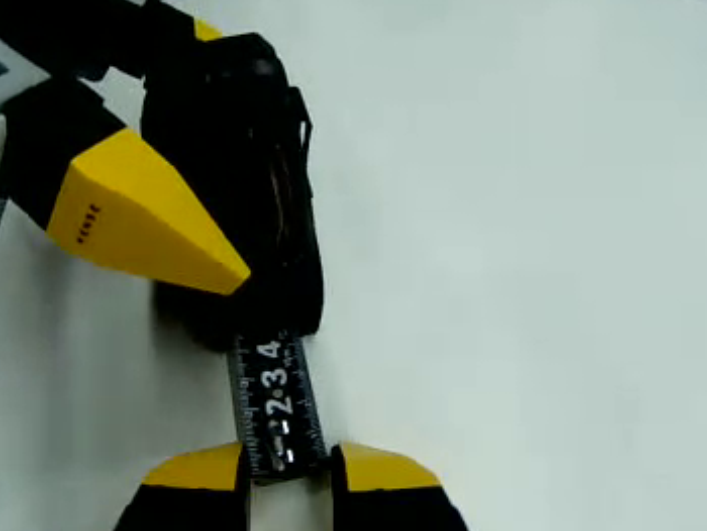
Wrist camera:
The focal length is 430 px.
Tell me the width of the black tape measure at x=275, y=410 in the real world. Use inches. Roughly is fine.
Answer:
1 in.
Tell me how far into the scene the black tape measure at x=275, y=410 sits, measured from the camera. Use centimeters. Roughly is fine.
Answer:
12 cm.
